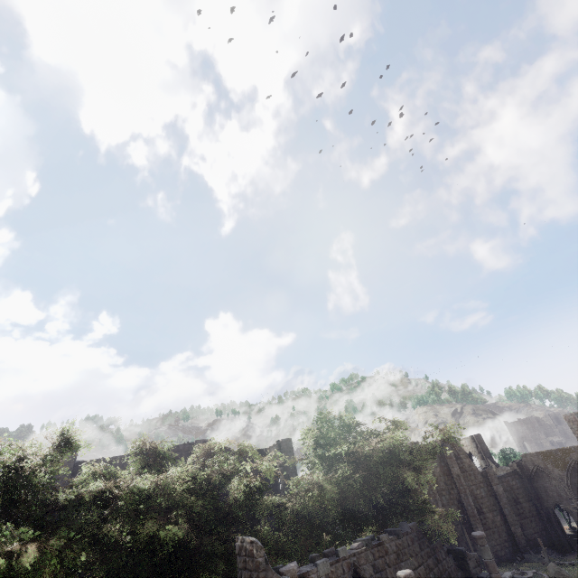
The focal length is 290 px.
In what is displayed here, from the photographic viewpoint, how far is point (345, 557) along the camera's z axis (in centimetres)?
1214

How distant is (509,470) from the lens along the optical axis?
3947 centimetres

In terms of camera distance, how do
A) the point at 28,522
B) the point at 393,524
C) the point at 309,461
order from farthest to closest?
the point at 309,461 → the point at 393,524 → the point at 28,522

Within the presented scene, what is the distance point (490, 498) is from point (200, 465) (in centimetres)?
3856

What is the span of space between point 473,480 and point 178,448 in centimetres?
3672

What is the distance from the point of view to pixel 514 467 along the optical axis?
3859 cm

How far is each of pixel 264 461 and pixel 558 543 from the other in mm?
44215

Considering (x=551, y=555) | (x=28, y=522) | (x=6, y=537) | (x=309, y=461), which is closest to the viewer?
(x=6, y=537)

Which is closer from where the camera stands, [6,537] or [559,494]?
[6,537]

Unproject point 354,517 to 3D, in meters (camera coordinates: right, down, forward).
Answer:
(3.99, 13.89, 17.61)

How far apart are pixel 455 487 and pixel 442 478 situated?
1671 mm

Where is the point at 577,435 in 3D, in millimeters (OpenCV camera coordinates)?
(35788, 18202, 35844)

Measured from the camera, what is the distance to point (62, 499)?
1110cm

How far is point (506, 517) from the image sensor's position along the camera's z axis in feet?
113

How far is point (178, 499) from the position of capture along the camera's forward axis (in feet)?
39.2

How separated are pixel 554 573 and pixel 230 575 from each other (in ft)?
98.0

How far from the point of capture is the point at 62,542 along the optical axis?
7828 millimetres

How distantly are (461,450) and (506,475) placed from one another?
243 inches

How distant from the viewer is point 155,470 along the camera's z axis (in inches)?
573

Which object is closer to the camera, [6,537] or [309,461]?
[6,537]

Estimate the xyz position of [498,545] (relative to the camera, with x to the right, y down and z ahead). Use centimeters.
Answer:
(2400, 2926, 3303)

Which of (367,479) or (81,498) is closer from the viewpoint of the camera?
(81,498)

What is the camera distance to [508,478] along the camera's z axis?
37.5m
